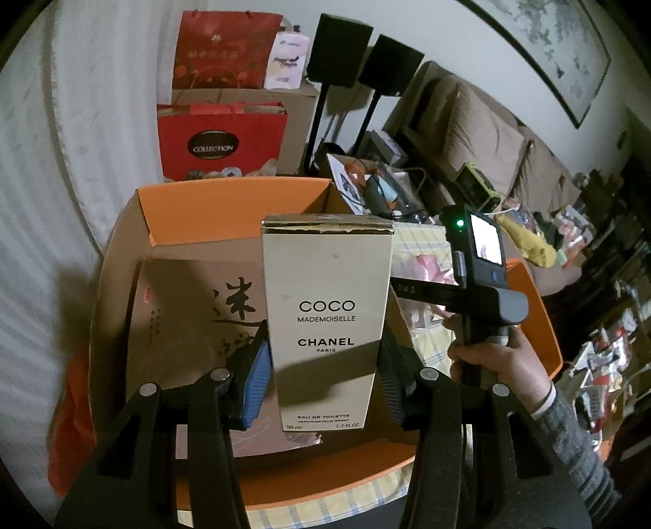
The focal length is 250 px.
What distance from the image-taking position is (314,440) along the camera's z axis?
0.159 metres

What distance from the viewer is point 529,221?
0.925m

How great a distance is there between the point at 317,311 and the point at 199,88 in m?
0.598

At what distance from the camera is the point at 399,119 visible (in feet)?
3.221

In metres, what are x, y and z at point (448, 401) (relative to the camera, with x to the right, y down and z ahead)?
(0.038, 0.042, 0.061)

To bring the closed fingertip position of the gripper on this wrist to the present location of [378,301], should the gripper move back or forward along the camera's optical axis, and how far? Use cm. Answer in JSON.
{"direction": "back", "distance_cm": 3.3}

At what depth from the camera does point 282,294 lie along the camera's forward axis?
9.5 cm

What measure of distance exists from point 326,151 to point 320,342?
0.959 m

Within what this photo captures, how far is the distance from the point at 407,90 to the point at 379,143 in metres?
0.301

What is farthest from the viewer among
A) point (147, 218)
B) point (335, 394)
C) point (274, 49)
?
point (274, 49)

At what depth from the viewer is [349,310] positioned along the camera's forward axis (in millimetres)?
98

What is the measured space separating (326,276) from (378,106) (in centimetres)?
113.3

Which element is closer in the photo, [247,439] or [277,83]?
[247,439]

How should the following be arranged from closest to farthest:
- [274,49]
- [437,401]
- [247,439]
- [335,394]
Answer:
[437,401] → [335,394] → [247,439] → [274,49]

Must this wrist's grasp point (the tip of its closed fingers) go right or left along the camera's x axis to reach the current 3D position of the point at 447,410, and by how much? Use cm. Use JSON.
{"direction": "right", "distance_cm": 3.7}

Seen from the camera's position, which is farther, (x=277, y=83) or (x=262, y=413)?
(x=277, y=83)

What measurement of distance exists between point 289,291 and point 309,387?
0.052 metres

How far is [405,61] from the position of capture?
2.050 feet

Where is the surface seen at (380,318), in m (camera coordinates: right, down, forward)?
(0.024, 0.023, 0.100)

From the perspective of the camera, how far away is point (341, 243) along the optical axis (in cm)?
9.0

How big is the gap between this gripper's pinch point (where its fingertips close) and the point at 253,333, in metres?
0.101

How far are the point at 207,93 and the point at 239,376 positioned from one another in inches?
23.75

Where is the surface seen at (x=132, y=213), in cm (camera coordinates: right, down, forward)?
(-20.4, -5.2, 20.7)

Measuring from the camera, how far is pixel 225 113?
421 mm

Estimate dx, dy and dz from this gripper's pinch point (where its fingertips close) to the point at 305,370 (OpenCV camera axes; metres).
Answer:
(-0.008, 0.014, -0.024)

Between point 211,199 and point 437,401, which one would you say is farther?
point 211,199

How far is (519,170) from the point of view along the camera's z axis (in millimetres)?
1037
